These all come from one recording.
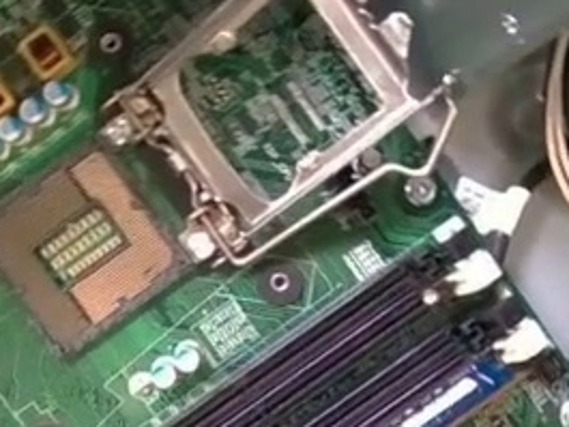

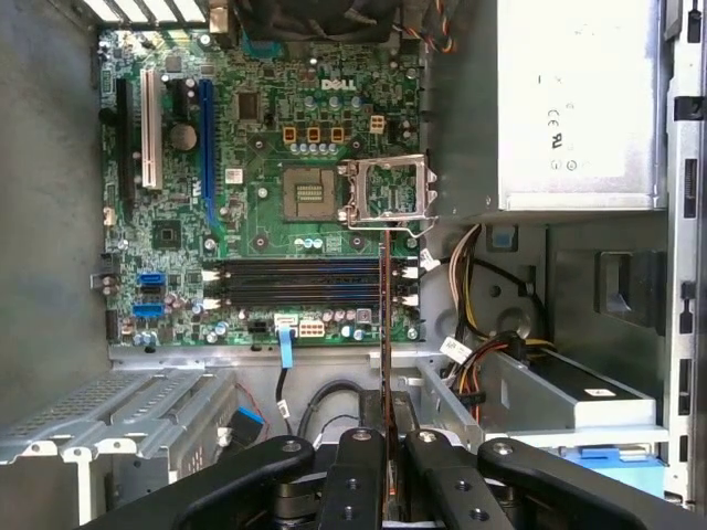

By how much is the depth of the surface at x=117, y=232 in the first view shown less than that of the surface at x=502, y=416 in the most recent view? 8.1 cm
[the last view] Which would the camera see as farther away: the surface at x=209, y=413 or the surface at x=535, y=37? the surface at x=209, y=413
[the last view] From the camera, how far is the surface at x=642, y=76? roughly 20.4 cm
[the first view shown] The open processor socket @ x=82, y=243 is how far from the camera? roughly 21.9 cm
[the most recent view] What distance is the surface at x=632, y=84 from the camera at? roughly 20.4 cm
